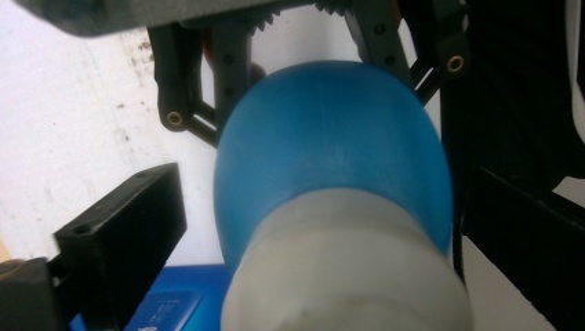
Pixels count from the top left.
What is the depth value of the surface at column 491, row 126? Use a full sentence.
Seen from the camera, the surface at column 491, row 126 lies at a depth of 35.1 centimetres.
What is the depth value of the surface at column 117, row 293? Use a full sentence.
Seen from the camera, the surface at column 117, row 293 lies at a depth of 8.2 centimetres.
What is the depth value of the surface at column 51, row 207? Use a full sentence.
Seen from the camera, the surface at column 51, row 207 lies at a depth of 33.5 centimetres.
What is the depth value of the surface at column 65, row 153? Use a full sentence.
Seen from the camera, the surface at column 65, row 153 lies at a depth of 31.0 centimetres.
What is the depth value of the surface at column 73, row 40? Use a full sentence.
Seen from the camera, the surface at column 73, row 40 lies at a depth of 27.1 centimetres.
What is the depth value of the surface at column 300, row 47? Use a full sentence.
Seen from the camera, the surface at column 300, row 47 lies at a depth of 25.1 centimetres.
